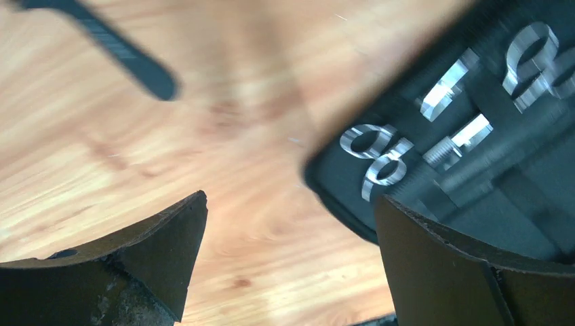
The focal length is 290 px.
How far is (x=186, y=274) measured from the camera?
0.12 metres

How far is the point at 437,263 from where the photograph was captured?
0.09 metres

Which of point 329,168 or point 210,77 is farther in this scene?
point 329,168

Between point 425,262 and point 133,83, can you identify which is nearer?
point 425,262

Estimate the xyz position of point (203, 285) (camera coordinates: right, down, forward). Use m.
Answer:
(-0.089, 0.119, 0.289)

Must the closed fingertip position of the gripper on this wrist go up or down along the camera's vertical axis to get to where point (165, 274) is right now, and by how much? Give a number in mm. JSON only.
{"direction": "down", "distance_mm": 19}

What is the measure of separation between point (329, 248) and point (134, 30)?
226mm

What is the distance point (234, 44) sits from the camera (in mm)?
183

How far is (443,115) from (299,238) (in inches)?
6.02

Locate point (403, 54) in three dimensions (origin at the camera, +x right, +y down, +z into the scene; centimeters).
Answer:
(7.2, -7.2, 18.9)

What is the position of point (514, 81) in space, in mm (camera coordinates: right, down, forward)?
(144, -55, 189)

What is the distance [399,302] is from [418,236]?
33mm

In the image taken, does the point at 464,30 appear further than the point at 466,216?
No

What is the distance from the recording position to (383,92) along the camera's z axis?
0.20 meters

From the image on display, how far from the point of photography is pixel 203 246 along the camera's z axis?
26.4cm

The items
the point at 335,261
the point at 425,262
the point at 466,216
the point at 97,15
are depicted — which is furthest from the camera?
the point at 335,261

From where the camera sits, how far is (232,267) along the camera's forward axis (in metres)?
0.28

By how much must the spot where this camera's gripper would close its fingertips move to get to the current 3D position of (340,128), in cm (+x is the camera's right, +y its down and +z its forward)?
(3.6, -4.5, 6.3)

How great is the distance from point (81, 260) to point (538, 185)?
283 mm

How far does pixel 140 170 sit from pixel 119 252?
167 mm

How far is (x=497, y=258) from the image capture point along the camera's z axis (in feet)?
0.24

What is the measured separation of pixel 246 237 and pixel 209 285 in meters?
0.07

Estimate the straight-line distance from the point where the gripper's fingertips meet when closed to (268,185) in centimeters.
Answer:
8.7

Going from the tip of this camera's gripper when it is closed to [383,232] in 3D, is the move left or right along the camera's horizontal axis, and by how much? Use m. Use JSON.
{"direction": "right", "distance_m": 0.043}

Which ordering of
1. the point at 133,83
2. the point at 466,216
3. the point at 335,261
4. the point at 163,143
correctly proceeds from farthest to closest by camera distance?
the point at 335,261, the point at 466,216, the point at 163,143, the point at 133,83

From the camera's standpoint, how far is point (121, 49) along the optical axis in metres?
0.18

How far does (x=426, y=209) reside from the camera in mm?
238
